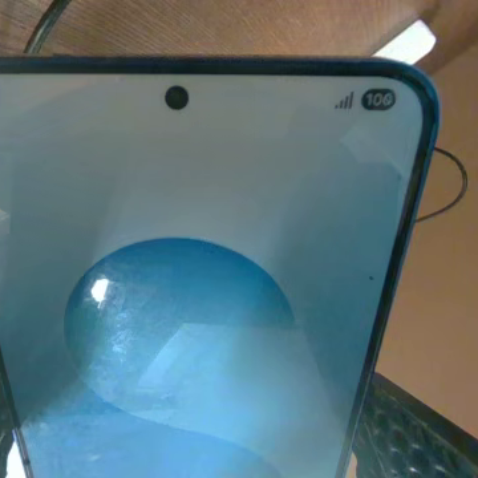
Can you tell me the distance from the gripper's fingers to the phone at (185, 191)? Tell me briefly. From the fingertips, the distance to the phone at (185, 191) comes to 0.048m.
